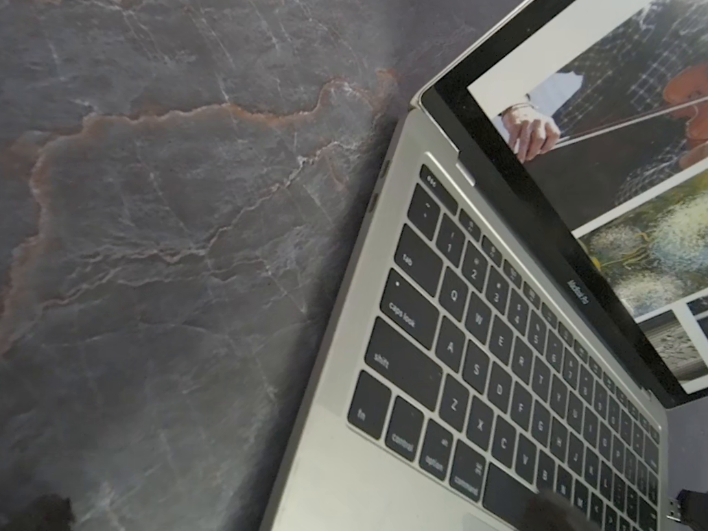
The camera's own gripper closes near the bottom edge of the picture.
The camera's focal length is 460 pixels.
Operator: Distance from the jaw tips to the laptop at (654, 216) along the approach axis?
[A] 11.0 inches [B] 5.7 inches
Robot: [B]
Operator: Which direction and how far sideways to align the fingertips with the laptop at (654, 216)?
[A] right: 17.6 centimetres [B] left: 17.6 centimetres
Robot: [A]
